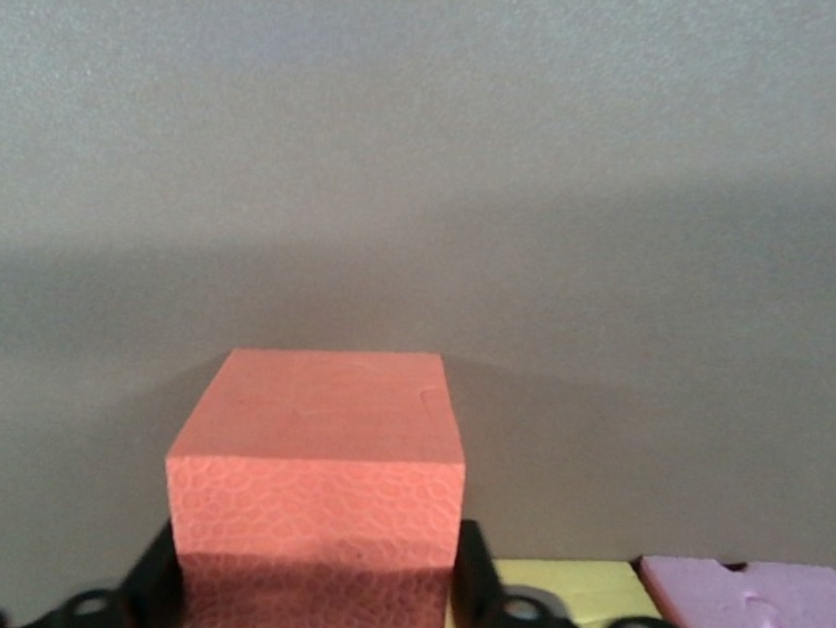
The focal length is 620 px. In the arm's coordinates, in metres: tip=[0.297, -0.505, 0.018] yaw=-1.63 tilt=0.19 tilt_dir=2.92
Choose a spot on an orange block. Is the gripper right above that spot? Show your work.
Orange block: pixel (317, 461)
Spot straight below the gripper: (324, 565)
Error right in the picture ≈ 0.003 m
Error up in the picture ≈ 0.048 m
Picture right, in the arm's axes = (cos(yaw), sin(yaw)) = (cos(-1.63), sin(-1.63)) = (-0.059, -0.998)
Picture up, in the arm's axes = (-sin(yaw), cos(yaw)) = (0.998, -0.059)
Move = error right × picture right + error up × picture up = 0.003 × (-0.059, -0.998) + 0.048 × (0.998, -0.059) = (0.048, -0.006) m
Goal = tip + move = (0.297, -0.505) + (0.048, -0.006) = (0.345, -0.511) m
Distance to move = √(0.048² + (-0.006)²) = 0.048 m
Lined up (within 0.02 m)? 0.048 ≥ 0.02, so no
